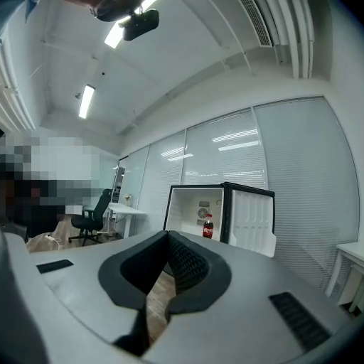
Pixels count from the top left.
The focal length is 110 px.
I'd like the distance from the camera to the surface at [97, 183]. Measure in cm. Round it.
301cm

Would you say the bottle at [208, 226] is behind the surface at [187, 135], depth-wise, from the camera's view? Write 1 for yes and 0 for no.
0

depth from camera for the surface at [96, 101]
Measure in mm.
1940mm

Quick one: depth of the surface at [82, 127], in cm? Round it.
247cm

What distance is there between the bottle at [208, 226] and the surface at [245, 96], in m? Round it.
1.78m

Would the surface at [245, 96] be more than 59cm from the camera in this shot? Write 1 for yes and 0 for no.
1

